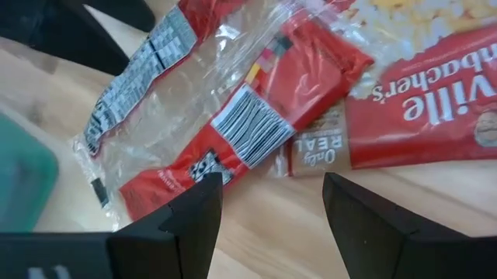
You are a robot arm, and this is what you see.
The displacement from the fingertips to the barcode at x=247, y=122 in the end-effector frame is 0.5 inches left, 0.8 inches up and 1.1 inches forward.
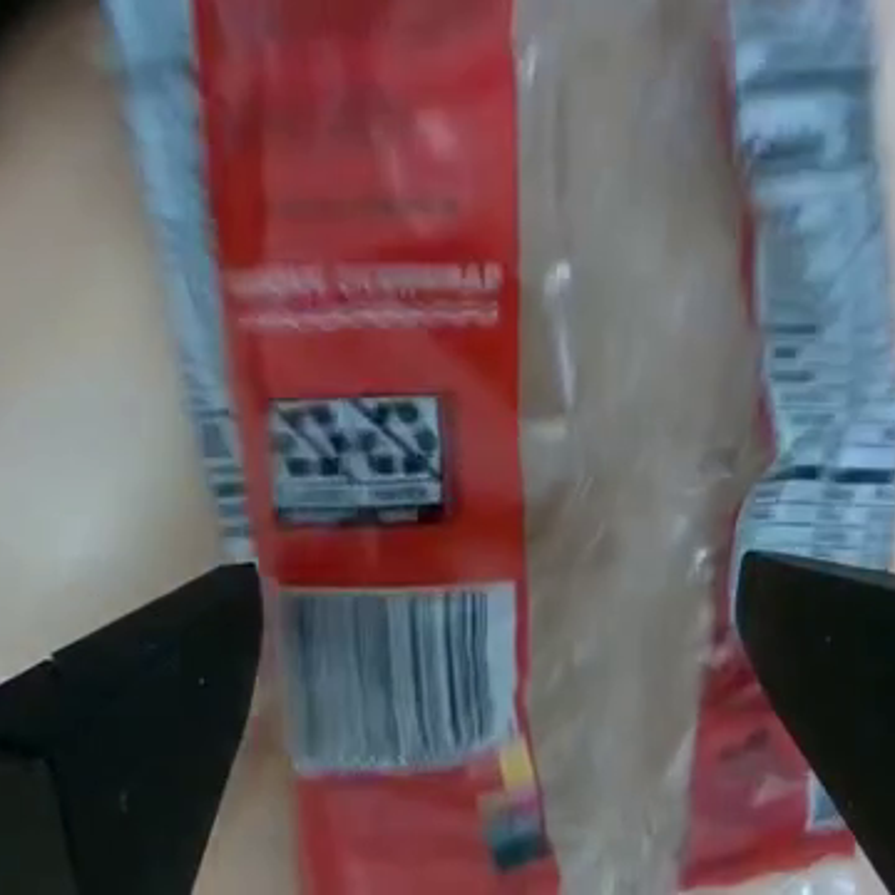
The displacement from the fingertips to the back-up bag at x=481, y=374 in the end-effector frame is 0.0 inches left, 0.9 inches up and 1.2 inches forward.
